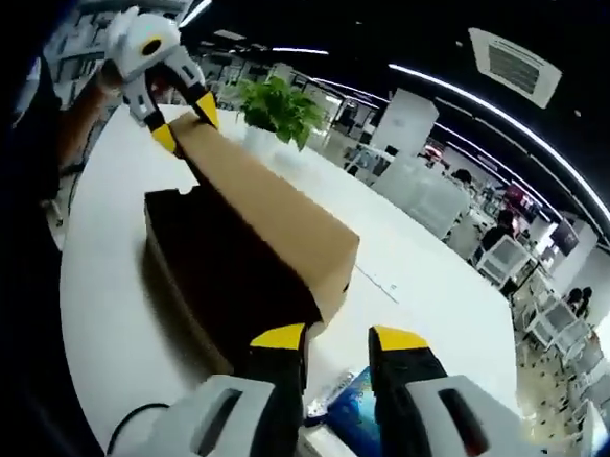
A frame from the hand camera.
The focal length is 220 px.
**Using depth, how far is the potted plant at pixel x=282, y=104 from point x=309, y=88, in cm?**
Straight line: 607.8 cm.

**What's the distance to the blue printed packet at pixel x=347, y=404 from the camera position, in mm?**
Around 131 mm.

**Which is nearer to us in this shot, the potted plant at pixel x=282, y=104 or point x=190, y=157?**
It looks like point x=190, y=157 is nearer.

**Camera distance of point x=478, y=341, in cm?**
Around 38.2 cm.

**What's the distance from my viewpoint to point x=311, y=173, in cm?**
It's roughly 91.4 cm from the lens.

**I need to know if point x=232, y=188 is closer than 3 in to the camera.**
No.

